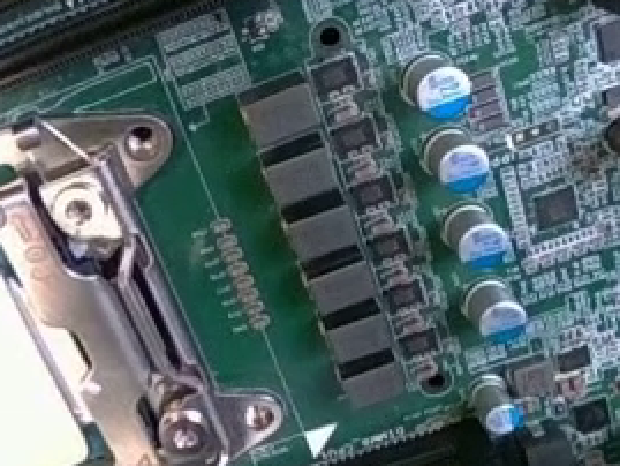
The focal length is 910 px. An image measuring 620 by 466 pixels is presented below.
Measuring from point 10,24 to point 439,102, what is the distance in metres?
0.063

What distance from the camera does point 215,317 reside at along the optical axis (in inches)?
6.14

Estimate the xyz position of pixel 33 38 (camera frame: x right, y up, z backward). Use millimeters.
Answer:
(-41, 29, -130)

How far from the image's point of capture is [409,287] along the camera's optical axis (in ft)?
0.521

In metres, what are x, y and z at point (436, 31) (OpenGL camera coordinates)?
(0.018, 0.030, -0.142)

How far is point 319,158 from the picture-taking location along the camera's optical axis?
0.140 metres

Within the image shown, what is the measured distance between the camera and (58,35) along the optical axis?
13.0 cm

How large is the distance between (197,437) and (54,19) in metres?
0.075

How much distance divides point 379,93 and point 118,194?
0.043 meters

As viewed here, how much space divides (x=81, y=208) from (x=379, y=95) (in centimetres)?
4.9

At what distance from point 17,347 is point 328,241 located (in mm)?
54

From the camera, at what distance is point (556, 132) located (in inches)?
6.01

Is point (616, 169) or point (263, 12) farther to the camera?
point (616, 169)

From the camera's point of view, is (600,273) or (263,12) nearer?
(263,12)

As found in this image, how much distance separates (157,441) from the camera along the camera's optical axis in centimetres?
15.8

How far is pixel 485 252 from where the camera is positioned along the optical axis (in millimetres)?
149

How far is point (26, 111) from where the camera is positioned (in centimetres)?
13.5

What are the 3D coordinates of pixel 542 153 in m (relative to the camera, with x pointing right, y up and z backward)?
(0.036, 0.012, -0.154)

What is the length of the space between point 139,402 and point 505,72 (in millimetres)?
80

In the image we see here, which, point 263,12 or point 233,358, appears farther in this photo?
point 233,358

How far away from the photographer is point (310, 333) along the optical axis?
0.526 feet
